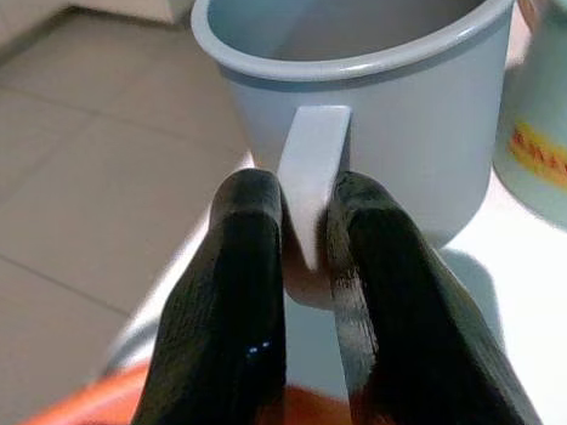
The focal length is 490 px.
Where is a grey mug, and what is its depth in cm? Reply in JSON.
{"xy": [409, 101], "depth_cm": 11.4}
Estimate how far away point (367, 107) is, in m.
0.113
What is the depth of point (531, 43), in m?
0.175
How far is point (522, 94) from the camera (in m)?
0.180
